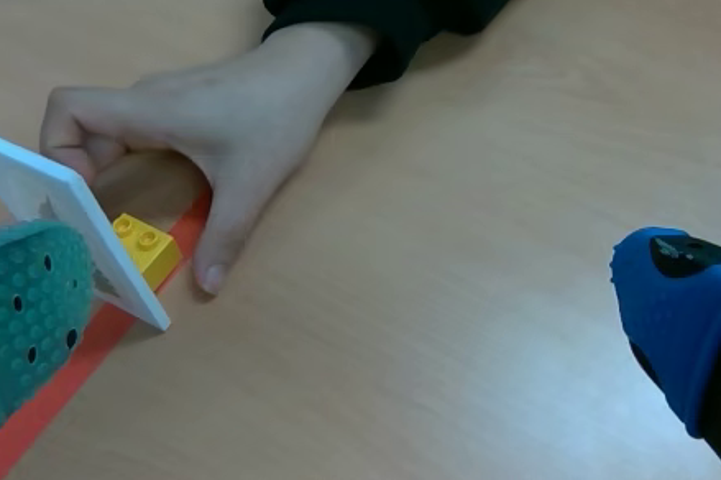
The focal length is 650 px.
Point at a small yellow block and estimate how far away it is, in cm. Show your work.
Location: (151, 247)
Endpoints: (132, 217), (169, 274)
Span in pixels = √((169 − 132)² + (274 − 217)²) = 68 px
Physical span ≈ 3.4 cm
Depth = focal length × physical span / span in pixels = 650 × 3.4 / 68 = 32.5 cm
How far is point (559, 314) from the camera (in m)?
0.32
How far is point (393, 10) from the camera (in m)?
0.36
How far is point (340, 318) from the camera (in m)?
0.32
